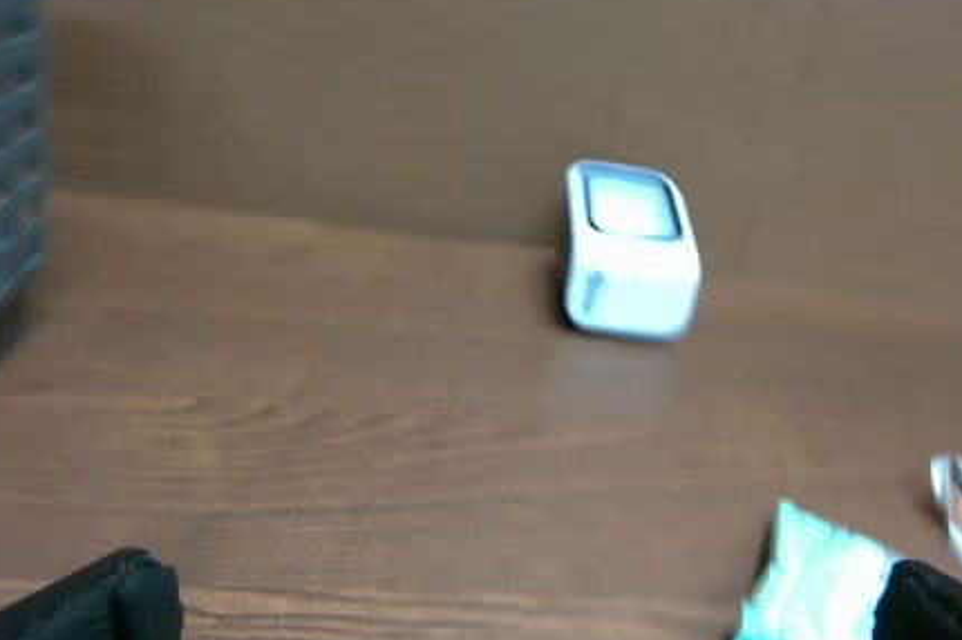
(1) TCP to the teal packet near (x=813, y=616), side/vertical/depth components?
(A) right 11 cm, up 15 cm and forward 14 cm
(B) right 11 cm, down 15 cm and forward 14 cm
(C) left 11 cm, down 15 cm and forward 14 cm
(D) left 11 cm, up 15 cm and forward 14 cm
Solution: B
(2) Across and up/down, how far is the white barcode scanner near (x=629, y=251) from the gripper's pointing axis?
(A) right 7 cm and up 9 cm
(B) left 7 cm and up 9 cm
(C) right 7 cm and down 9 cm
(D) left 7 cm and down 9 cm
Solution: C
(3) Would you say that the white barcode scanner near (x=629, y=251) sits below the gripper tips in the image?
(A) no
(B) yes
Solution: A
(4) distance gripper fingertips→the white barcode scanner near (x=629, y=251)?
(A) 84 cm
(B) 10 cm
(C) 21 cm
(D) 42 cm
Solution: D
